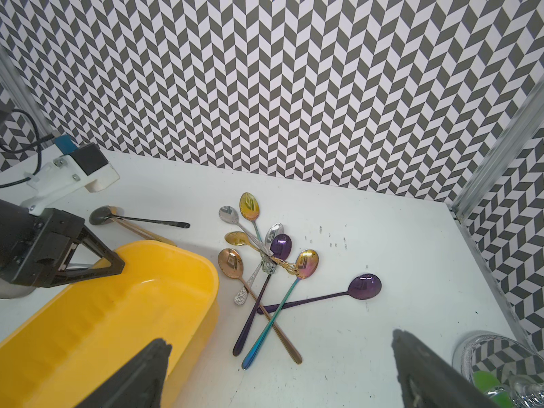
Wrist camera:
Prompt: From this vantage point, how far off is pixel (270, 173)?
Response: 618 mm

Prompt: Please compute the straight-line distance between pixel (252, 384) and pixel (47, 181).
Response: 323 mm

Prompt: In this photo, does pixel (47, 181) lie less than 400 mm from the point the shot was taken from? Reply YES or NO.
Response: YES

Prompt: What is the Euclidean distance between pixel (398, 51) and pixel (375, 247)?
Response: 346 mm

Prompt: Is pixel (252, 384) further away from the camera than pixel (380, 108)? Reply YES or NO.
Response: NO

Prompt: What is the depth value of pixel (398, 51)?
Response: 431 mm

